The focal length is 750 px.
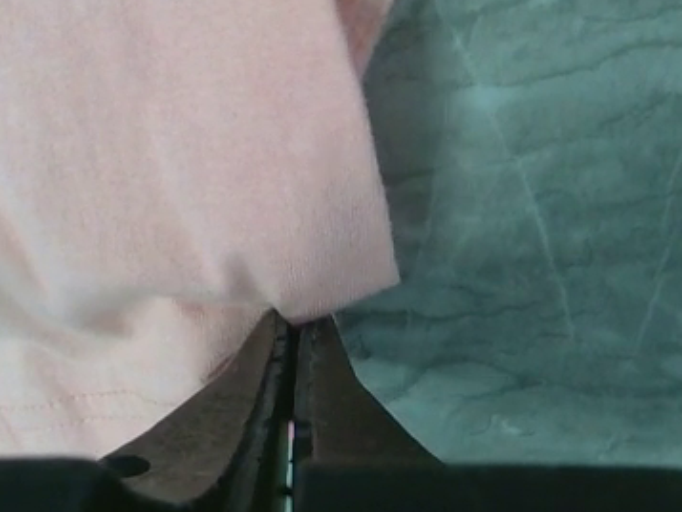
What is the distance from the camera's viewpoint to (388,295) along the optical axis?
0.145 meters

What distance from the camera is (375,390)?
0.156 m

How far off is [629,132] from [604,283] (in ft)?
0.089

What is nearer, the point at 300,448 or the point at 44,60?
the point at 300,448

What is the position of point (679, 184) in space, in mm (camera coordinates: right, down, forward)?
(54, -11, 120)

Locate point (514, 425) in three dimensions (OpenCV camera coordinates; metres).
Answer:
(0.034, 0.033, 0.150)

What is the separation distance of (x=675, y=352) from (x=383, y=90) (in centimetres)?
6.9

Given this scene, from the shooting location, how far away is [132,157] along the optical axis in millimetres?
132

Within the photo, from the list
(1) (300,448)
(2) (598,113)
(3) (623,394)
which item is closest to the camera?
(1) (300,448)

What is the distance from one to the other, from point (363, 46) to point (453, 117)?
0.064 ft

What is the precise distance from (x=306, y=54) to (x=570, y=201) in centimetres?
5.0

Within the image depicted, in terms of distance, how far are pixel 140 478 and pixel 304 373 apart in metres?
0.041

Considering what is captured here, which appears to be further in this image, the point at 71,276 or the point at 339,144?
the point at 71,276

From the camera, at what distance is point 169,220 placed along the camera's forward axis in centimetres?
13.5

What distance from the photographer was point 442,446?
157 mm

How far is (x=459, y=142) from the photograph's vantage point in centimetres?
12.7

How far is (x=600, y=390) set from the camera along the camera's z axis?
0.461ft

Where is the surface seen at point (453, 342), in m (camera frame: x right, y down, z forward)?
(0.022, 0.017, 0.145)

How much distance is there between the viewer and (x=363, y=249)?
0.133 meters

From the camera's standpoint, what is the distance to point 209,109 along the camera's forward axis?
0.410ft

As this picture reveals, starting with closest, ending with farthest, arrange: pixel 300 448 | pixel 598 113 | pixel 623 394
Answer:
pixel 300 448 < pixel 598 113 < pixel 623 394

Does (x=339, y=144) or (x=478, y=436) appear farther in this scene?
(x=478, y=436)
